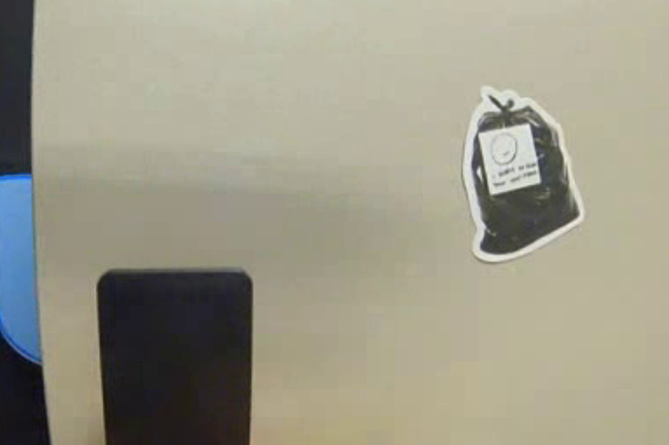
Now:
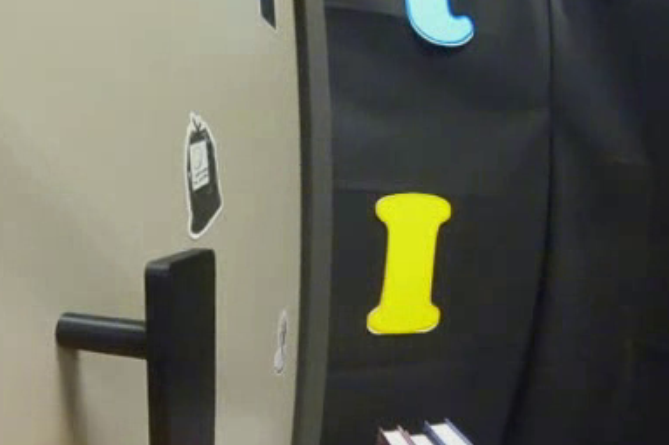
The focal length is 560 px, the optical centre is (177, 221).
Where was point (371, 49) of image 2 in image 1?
hidden
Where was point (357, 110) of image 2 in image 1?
hidden
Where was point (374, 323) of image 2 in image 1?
hidden
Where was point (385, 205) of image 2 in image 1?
hidden
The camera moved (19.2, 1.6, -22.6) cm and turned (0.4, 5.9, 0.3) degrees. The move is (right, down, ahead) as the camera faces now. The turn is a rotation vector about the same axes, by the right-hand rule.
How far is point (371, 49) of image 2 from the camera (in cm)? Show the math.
Match in image 1: hidden, so can't triangulate
Estimated depth ~ 91.9 cm
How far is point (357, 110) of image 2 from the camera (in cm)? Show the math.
Match in image 1: hidden, so can't triangulate
Estimated depth ~ 92.3 cm
